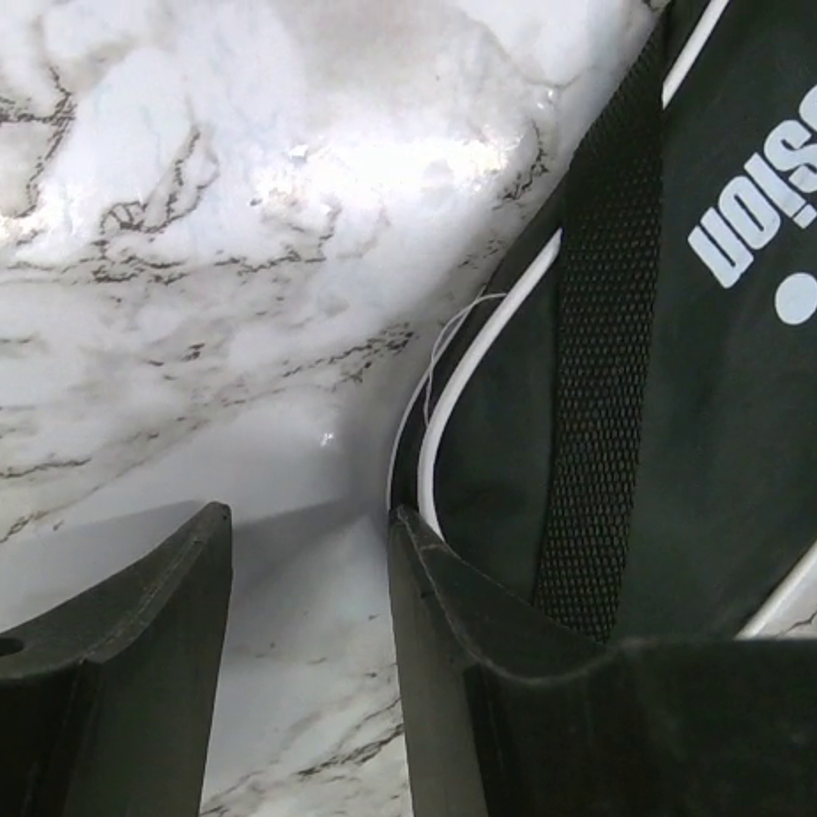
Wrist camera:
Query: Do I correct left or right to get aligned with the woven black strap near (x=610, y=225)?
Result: right
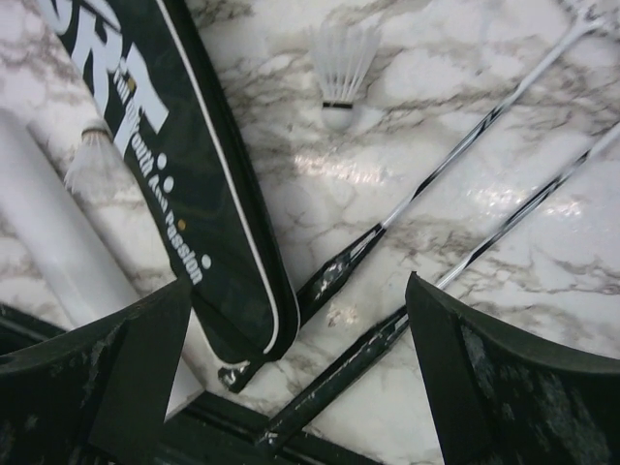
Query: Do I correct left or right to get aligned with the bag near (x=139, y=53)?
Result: left
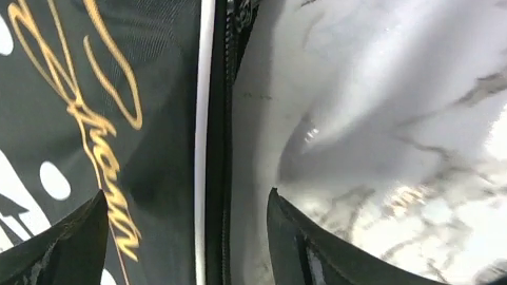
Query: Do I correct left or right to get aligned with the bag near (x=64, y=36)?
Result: left
